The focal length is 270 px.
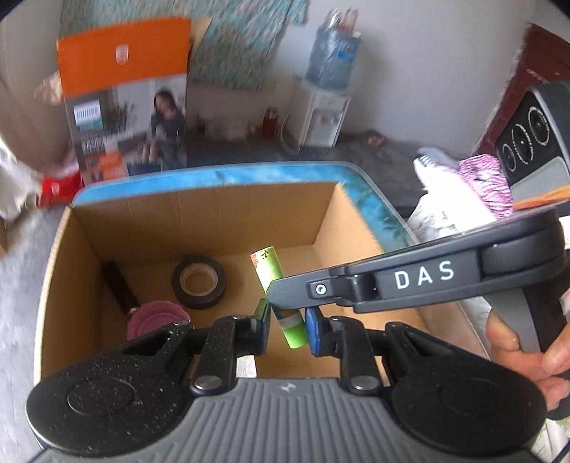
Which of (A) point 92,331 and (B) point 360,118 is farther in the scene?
(B) point 360,118

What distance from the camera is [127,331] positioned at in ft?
0.84

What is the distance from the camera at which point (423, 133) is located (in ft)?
6.80

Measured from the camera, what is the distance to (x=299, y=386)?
2.41 inches

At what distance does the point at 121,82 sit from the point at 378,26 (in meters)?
1.59

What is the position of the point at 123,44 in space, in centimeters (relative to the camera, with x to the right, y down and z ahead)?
(-50.0, -61.0, 52.4)

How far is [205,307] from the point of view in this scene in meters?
0.30

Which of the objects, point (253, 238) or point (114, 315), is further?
point (253, 238)

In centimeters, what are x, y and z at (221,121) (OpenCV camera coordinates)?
(-40.8, -75.6, 149.4)

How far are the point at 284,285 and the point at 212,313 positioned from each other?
0.19 meters

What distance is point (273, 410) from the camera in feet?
0.17

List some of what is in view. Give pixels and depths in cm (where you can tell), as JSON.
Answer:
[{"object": "water dispenser", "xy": [321, 110]}, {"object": "dark stick", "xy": [118, 285], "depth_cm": 27.3}, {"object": "orange printed carton", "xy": [125, 100], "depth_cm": 68.5}, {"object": "green tube", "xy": [269, 268], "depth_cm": 15.3}, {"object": "pink round lid", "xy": [157, 317], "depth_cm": 26.1}, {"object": "open cardboard box", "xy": [200, 217], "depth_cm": 29.5}]

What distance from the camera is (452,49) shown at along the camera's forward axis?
55.69 inches

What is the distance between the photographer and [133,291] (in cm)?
29.0

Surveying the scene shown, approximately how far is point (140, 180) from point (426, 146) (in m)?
2.55

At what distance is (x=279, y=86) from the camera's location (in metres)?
1.49

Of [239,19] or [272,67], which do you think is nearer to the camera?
[239,19]

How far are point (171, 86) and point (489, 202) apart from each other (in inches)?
39.18
